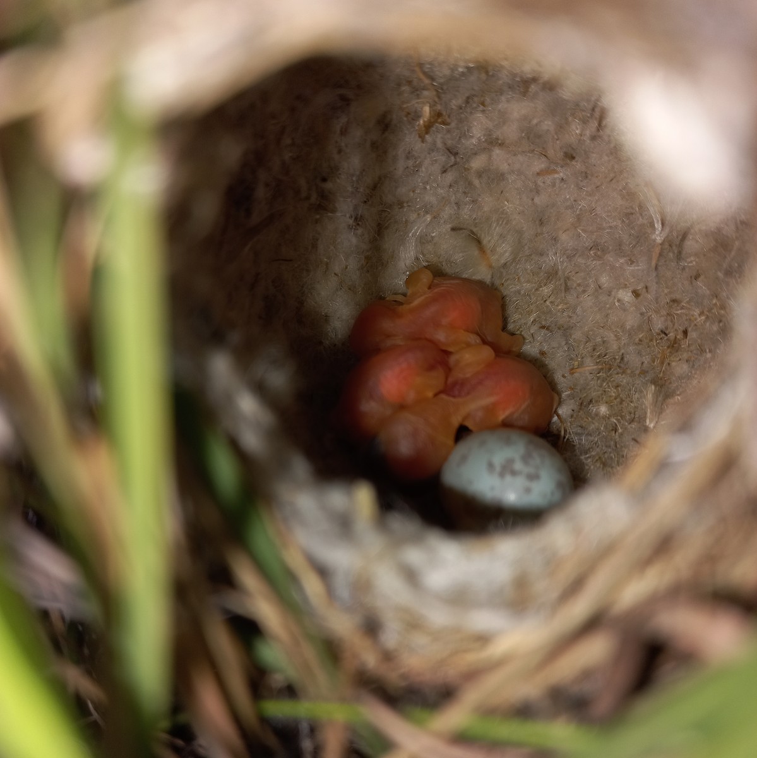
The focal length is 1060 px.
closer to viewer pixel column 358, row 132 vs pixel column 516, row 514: pixel column 516, row 514
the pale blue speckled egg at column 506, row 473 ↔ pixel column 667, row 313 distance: 4.4 cm
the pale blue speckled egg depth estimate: 15.1 cm
